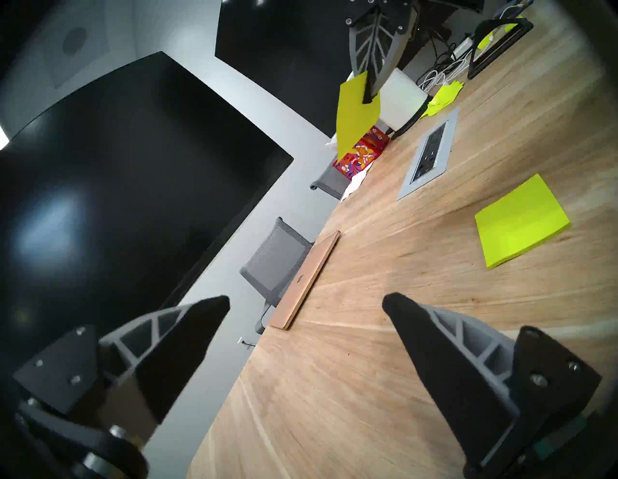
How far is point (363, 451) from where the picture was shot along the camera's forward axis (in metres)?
0.172

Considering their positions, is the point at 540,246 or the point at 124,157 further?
the point at 124,157

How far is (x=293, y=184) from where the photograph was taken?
260.4cm

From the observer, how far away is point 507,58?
0.371 meters

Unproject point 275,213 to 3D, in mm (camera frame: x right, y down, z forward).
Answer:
(-351, -270, 2568)

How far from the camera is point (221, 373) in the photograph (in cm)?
213.5

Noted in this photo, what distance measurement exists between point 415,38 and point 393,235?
3.207 ft

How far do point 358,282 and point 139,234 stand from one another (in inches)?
13.06

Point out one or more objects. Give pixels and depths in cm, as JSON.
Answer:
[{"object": "sticky note", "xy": [356, 113], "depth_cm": 19.5}]

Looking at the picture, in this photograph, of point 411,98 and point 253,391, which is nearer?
point 253,391

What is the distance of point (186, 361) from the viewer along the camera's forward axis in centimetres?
7.8

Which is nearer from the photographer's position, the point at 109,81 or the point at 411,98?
the point at 109,81

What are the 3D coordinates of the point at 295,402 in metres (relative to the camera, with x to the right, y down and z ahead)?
(-0.017, 0.234, 0.314)

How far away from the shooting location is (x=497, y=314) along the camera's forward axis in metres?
0.156

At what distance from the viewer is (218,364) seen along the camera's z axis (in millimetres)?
2144

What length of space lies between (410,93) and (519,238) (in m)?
0.753

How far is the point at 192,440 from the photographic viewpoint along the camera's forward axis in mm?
1807

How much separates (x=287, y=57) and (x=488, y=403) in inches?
60.33
